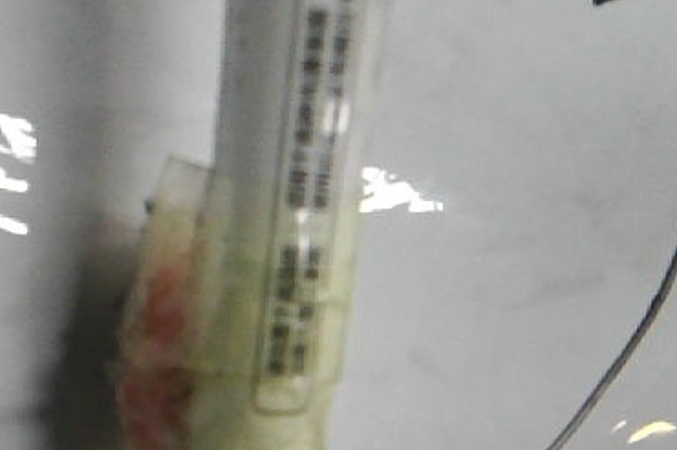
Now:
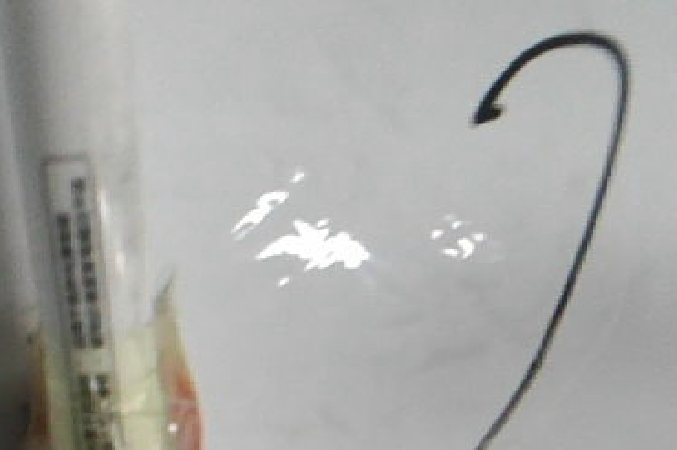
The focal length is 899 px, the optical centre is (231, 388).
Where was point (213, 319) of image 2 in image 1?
hidden
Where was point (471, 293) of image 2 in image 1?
[587, 212]
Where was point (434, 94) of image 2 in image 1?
out of view
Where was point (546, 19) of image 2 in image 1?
out of view
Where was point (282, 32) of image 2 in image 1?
out of view
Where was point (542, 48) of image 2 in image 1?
out of view
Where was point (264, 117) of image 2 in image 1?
out of view
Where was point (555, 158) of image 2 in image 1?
out of view
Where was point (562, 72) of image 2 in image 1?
out of view
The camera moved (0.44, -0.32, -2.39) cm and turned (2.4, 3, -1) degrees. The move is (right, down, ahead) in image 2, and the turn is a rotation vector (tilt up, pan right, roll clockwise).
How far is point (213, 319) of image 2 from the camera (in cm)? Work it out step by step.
Same point in image 1: hidden, so can't triangulate
Depth ≈ 15.0 cm
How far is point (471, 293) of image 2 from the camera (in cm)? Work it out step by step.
Same point in image 1: (587, 212)
Lens distortion: small
Corrected for the turn = (587, 212) rotated by (-2.4, -3, 1) degrees = (534, 259)
Shift in x = 534 - 471 = 63 px
Pixels from centre = 534 - 231 = 303 px
Depth = (focal length · move right - pixels from centre · move ahead) / shift = (899 · 0.44 - 303 · (-2.39)) / 63 = (395.56 - (-724.17)) / 63 = 1119.73 / 63 = 17.8 cm
